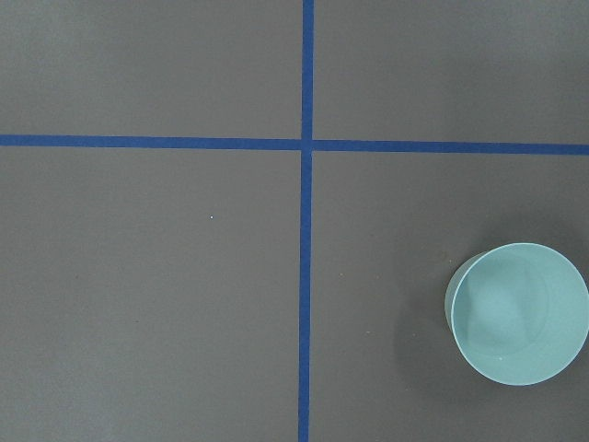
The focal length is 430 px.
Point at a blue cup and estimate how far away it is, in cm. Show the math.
Position in the image: (516, 306)
Endpoints: (493, 250), (548, 377)
Span in the image = √((548 − 493)² + (377 − 250)²) = 138 px
Actual span ≈ 11.9 cm
Depth = focal length × actual span / span in the image = 430 × 11.9 / 138 = 37.1 cm
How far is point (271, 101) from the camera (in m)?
0.391
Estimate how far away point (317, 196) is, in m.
0.396
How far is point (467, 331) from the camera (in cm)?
40.3
